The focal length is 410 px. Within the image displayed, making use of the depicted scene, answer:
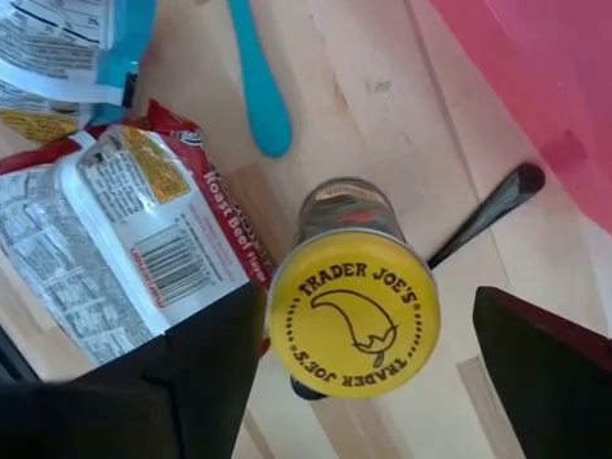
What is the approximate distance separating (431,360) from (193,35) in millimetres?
213

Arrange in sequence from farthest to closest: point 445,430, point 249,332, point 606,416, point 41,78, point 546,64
point 445,430 > point 546,64 > point 41,78 > point 249,332 > point 606,416

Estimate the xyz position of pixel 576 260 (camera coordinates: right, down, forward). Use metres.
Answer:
(0.146, 0.017, 0.213)

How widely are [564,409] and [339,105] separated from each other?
16.4 cm

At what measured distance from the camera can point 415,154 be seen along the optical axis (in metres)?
0.205

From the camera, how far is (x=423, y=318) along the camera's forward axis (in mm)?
111

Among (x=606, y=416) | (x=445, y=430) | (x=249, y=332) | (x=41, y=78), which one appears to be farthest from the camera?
(x=445, y=430)

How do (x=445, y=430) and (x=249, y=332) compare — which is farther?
(x=445, y=430)

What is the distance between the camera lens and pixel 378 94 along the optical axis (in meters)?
0.198

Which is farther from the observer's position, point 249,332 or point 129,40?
point 129,40

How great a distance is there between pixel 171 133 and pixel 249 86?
0.043m

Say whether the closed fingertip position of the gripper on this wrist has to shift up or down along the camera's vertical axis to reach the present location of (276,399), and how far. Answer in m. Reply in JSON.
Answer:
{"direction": "down", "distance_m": 0.084}

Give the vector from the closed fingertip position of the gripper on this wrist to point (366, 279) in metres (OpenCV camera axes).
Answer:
(-0.002, -0.006, 0.001)

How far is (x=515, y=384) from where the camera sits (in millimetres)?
83

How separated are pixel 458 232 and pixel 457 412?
0.115 metres

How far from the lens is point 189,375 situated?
6.5 centimetres

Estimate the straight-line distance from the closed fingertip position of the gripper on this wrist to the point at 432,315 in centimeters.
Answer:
1.7

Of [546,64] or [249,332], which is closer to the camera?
[249,332]

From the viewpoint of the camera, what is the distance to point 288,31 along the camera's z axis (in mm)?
194

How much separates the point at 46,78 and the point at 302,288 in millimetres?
132

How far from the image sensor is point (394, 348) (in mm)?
113

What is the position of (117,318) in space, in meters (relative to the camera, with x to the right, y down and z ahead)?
(-0.084, 0.040, 0.191)

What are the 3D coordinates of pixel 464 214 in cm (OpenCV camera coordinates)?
(8.3, -0.8, 21.1)

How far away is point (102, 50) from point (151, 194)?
2.28 inches

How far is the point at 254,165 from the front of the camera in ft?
0.698

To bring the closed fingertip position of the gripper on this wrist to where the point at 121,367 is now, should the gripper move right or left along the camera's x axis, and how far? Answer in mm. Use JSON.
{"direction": "left", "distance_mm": 46}

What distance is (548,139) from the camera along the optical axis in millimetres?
197
